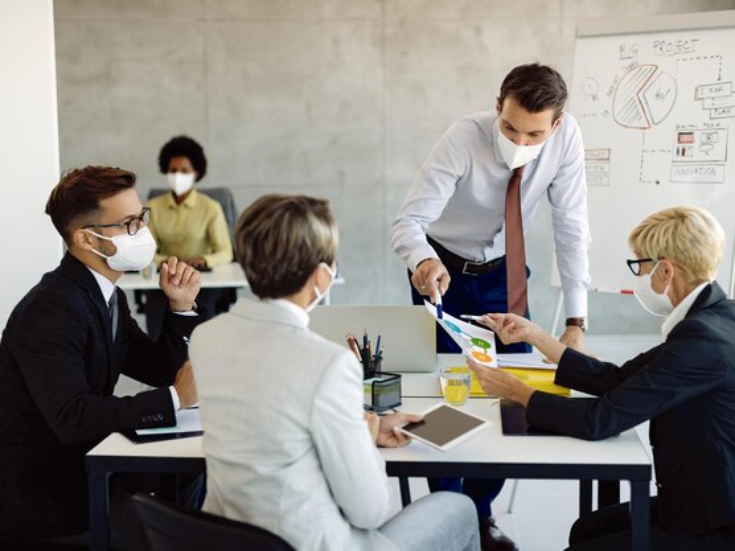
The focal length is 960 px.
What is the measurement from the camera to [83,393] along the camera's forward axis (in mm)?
2088

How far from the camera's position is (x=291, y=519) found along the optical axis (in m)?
1.64

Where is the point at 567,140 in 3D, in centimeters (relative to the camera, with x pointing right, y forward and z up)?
(65, 313, 44)

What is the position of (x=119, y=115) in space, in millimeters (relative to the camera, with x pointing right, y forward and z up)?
(-1690, 6530, 1090)

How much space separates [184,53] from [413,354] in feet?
14.4

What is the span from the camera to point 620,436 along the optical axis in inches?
83.2

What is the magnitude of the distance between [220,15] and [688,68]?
127 inches

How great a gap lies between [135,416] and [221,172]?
182 inches

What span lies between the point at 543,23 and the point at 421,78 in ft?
2.93

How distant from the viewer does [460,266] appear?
3234 millimetres

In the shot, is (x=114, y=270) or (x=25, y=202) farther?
(x=25, y=202)

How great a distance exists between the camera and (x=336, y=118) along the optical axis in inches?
257

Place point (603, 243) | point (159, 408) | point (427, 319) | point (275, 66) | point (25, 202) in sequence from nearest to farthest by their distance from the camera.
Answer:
point (159, 408)
point (427, 319)
point (25, 202)
point (603, 243)
point (275, 66)

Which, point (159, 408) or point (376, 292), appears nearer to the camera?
point (159, 408)

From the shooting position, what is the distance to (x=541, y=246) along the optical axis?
259 inches

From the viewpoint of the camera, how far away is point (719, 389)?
79.1 inches

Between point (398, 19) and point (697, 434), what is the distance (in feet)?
16.0

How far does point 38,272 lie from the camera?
3232 millimetres

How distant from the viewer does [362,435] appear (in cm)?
164

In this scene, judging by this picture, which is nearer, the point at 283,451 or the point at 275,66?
the point at 283,451

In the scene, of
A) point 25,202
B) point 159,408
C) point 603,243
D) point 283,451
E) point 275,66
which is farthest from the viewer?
point 275,66

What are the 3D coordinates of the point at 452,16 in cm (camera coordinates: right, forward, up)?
(57, 641, 173)

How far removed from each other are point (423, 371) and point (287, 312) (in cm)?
106
